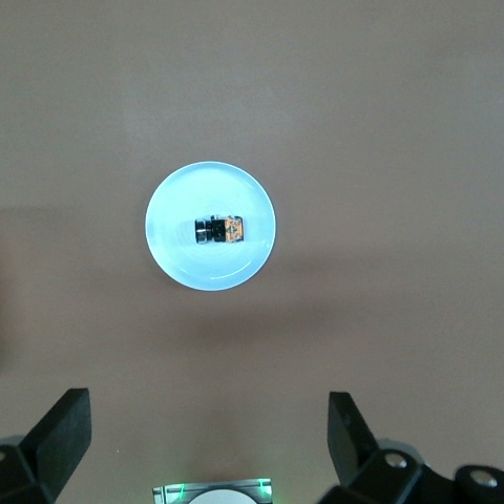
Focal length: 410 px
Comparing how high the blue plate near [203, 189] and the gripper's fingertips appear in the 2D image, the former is higher.
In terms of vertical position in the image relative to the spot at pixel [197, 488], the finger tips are further up.
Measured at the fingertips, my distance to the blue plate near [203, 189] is 17.7 inches.
